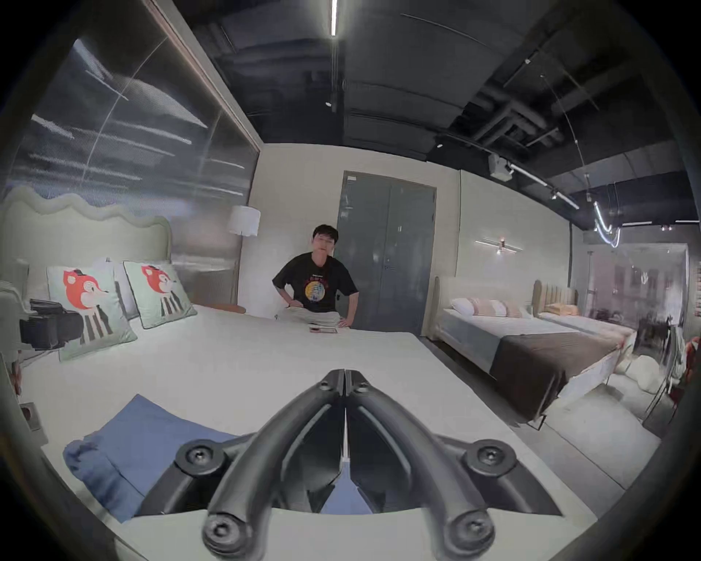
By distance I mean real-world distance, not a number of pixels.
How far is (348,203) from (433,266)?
1.552 metres

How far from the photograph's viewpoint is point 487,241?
294.5cm

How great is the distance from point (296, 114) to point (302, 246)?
90.04 inches

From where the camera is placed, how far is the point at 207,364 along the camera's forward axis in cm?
59.5

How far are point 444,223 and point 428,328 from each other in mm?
1638

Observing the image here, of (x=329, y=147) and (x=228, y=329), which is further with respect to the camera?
(x=329, y=147)

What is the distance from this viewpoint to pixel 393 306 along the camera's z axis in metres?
2.967

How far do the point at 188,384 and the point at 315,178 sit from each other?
2935 mm

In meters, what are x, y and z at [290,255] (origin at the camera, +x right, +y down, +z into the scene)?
(-0.831, -0.362, 2.783)

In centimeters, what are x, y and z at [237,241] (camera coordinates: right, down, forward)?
(-159.2, -57.2, 262.9)

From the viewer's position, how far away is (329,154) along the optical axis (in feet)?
8.984

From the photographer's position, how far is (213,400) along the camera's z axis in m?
0.428

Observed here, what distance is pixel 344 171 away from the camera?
277.5 centimetres

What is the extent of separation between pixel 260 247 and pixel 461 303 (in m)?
2.871

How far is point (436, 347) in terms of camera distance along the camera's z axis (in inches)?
103.22

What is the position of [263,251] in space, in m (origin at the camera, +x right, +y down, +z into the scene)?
(-1.225, -0.425, 2.741)

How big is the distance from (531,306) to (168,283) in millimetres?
5028

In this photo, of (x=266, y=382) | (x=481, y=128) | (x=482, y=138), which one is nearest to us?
(x=266, y=382)

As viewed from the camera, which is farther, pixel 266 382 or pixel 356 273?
pixel 356 273

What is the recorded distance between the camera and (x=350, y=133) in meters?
2.435

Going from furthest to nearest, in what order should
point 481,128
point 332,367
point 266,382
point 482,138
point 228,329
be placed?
point 482,138, point 481,128, point 228,329, point 332,367, point 266,382

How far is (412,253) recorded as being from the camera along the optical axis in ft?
9.603

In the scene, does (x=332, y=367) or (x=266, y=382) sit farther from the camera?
(x=332, y=367)
